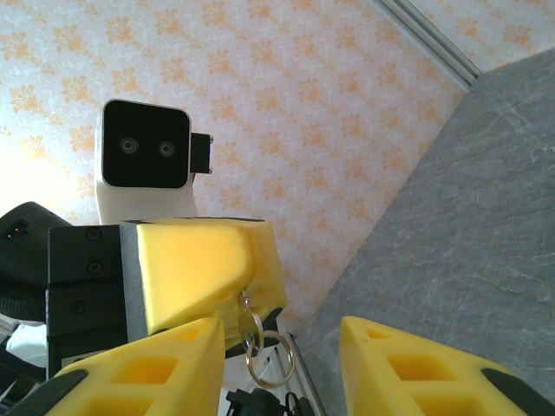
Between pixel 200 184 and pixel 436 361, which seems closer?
pixel 436 361

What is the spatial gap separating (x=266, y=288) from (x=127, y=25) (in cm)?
73.1

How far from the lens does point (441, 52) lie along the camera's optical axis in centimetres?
75.0

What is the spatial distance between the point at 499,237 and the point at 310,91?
0.470 meters

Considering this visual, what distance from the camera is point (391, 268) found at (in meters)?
0.587

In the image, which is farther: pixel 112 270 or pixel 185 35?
pixel 185 35

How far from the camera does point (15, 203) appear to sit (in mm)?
653

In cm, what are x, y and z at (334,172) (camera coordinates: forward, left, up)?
(76.0, -11.9, 7.2)

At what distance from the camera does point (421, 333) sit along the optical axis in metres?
0.444

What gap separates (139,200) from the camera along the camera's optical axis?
0.570ft

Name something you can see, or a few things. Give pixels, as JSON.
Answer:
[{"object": "key ring", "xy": [264, 352]}]

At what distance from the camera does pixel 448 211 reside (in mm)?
549

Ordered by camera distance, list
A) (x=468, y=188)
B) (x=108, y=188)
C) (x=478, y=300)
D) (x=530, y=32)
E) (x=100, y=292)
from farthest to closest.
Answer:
(x=530, y=32), (x=468, y=188), (x=478, y=300), (x=108, y=188), (x=100, y=292)

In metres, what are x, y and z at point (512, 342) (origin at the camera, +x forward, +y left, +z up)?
(0.339, -0.234, -0.139)

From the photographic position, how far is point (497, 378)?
61 mm

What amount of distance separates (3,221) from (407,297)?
0.489 m

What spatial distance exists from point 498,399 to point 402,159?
0.784 m

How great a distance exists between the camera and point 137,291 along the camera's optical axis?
10.9 cm
